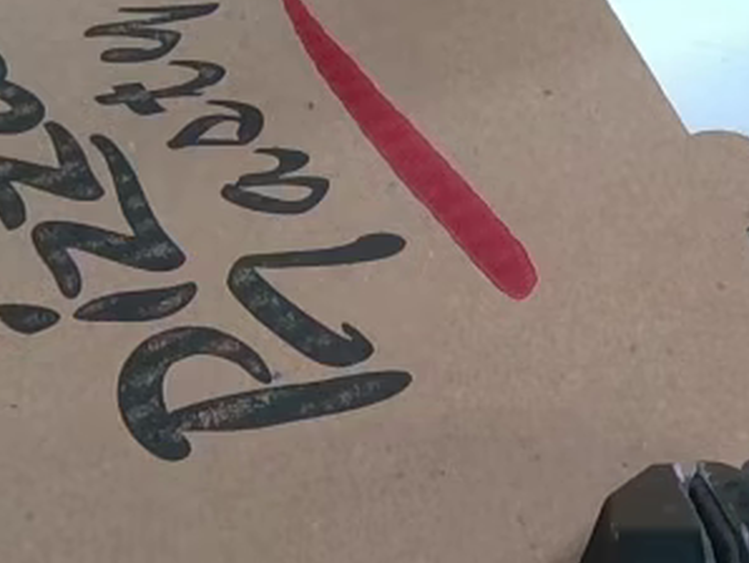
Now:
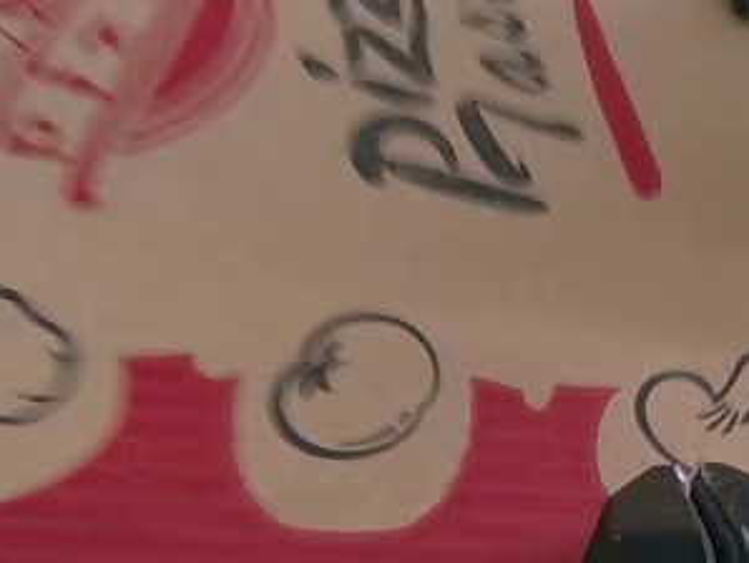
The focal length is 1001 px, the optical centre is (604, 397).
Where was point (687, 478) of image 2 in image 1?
on the gripper
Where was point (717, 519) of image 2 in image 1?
on the gripper
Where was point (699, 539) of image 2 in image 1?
on the gripper
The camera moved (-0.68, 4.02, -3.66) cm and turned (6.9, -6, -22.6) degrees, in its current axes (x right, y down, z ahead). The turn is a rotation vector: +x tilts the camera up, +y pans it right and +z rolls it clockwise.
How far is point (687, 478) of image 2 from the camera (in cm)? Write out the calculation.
Same point in image 1: it moves with the camera, so can't triangulate
Depth ≈ 9.0 cm
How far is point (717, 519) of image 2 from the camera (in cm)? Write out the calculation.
Same point in image 1: it moves with the camera, so can't triangulate
Depth ≈ 7.8 cm
